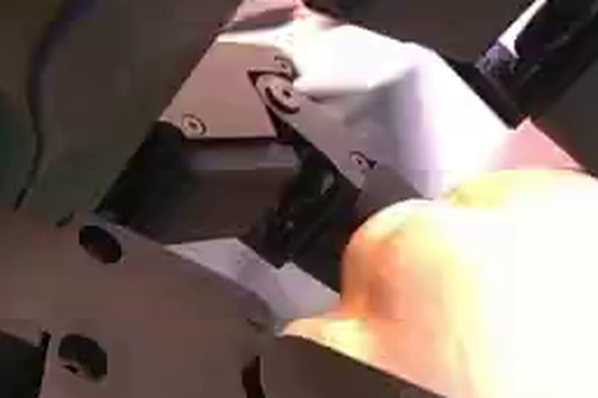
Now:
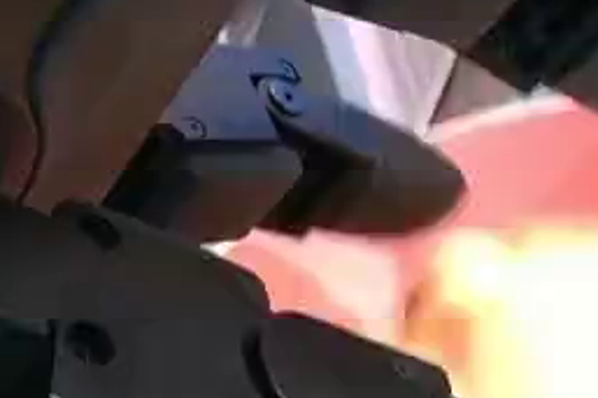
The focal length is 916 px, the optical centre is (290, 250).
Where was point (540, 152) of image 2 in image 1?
out of view
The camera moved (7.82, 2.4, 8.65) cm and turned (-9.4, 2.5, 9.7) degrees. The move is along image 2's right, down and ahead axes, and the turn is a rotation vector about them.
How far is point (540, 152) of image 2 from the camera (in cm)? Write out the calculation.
Match in image 1: out of view, so can't triangulate
Depth: about 25.9 cm
